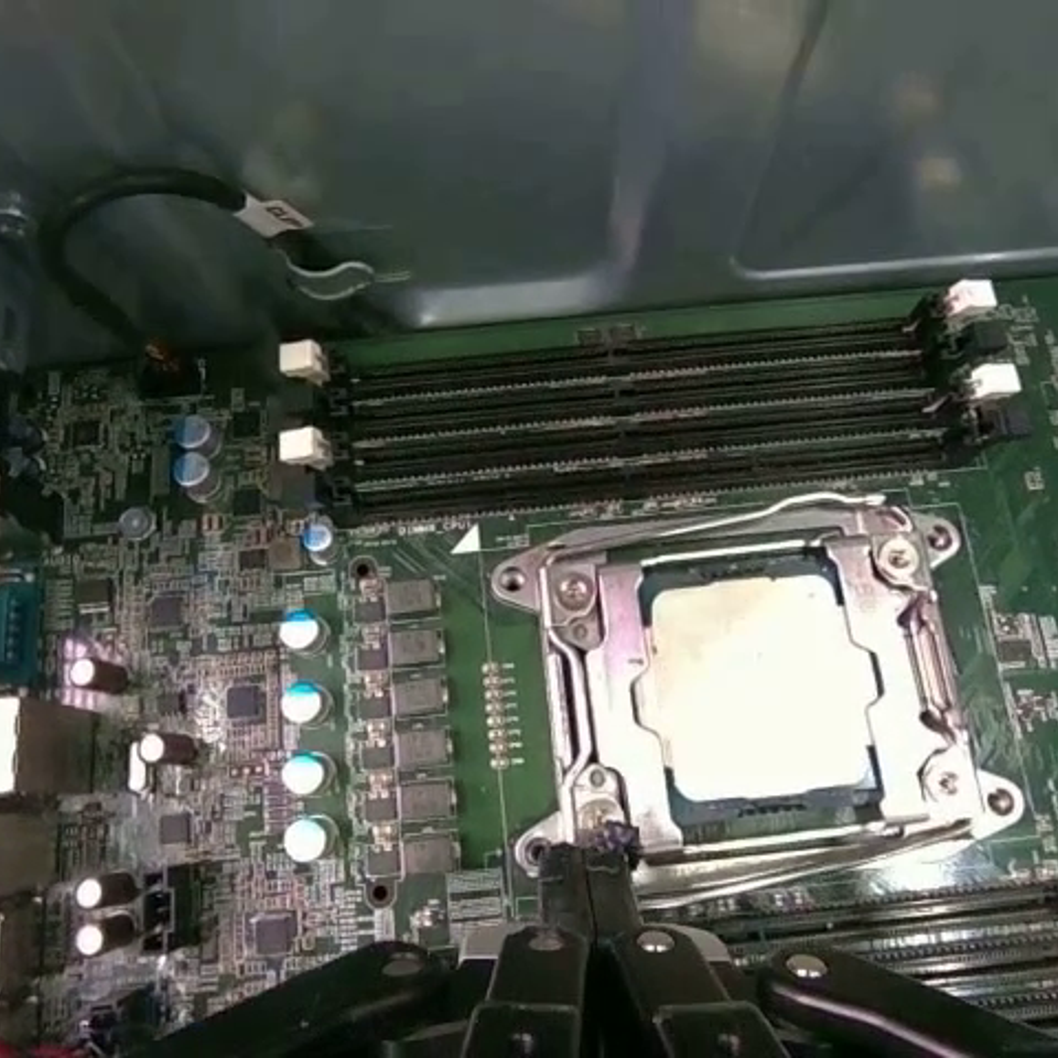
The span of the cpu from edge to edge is 49mm.
